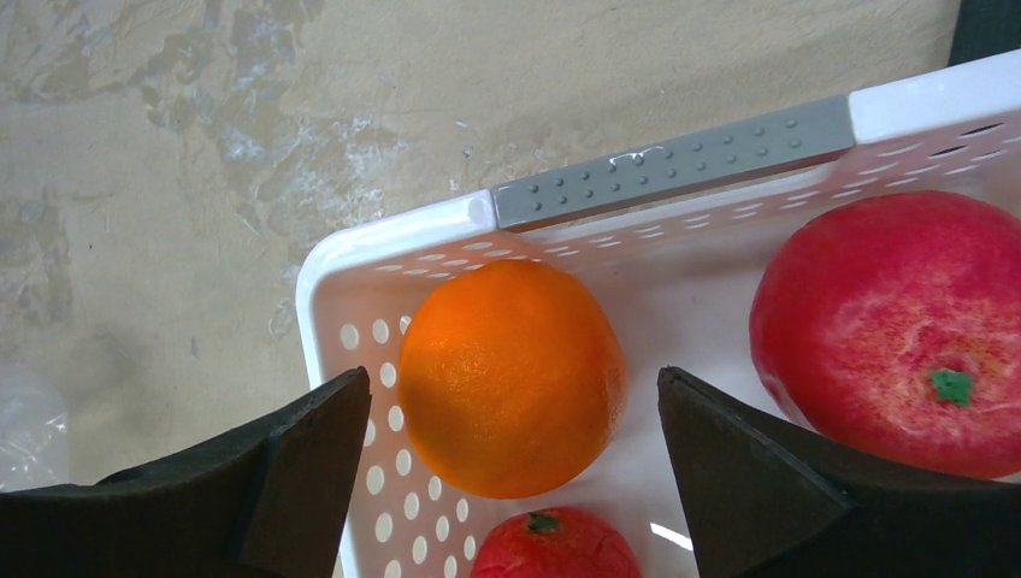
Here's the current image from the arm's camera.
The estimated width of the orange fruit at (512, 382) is 68 mm.
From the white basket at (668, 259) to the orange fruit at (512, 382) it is 88 mm.
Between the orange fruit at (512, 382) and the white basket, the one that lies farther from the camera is the white basket.
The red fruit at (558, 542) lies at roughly 170 mm from the camera.
